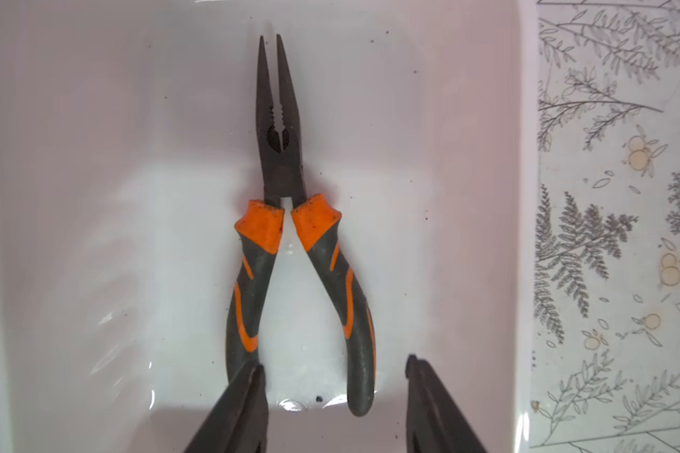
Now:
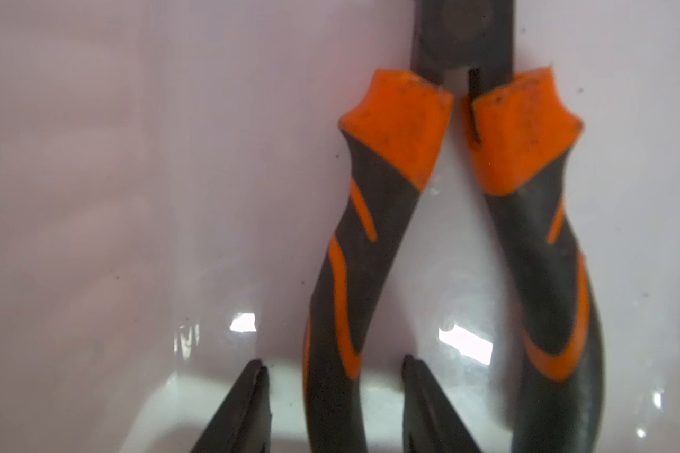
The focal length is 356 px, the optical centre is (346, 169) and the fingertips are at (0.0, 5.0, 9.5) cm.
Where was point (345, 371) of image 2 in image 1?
[245, 347]
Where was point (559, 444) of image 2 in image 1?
[355, 372]
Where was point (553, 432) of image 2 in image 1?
[352, 367]
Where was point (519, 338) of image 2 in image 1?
[335, 325]
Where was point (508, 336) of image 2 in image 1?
[330, 328]
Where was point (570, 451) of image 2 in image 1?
[355, 377]
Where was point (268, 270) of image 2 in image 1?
[197, 315]
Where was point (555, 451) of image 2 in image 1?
[350, 380]
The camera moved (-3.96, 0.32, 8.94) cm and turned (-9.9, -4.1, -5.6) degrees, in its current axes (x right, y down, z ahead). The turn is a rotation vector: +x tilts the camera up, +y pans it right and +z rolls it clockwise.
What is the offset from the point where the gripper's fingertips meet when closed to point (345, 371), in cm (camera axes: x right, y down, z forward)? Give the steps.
In image 1: (245, 347)
Lens distortion: small, but non-square pixels can throw off triangulation
Estimated depth ≈ 7.4 cm
Right of the camera ≈ 0.0 cm
Down from the camera ≈ 3.9 cm
From the fingertips = (right, down, depth) − fingertips = (0.0, 3.9, 7.4) − (0.0, 5.0, 9.5) = (0.0, -1.1, -2.1) cm
Is that point where the fingertips would close? no
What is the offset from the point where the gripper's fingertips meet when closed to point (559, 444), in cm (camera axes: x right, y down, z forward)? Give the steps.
In image 1: (355, 372)
Lens distortion: small
Without the rotation = (355, 372) rotated by (9.9, 4.1, 5.6) degrees = (363, 299)
Parallax in x = 363 − 559 = -196 px
Pixels from centre = 363 − 346 = 17 px
Depth = (focal length × move right − pixels from centre × move ahead) ÷ parallax = (356 × (-3.96) − 17 × 8.94) ÷ (-196) = (-1409.76 − 151.98) ÷ (-196) = -1561.74 ÷ (-196) = 8.0 cm
Right of the camera ≈ 4.8 cm
Down from the camera ≈ 5.8 cm
From the fingertips = (right, down, depth) − fingertips = (4.8, 5.8, 8.0) − (0.0, 5.0, 9.5) = (4.8, 0.8, -1.5) cm
Is that point where the fingertips would close? maybe
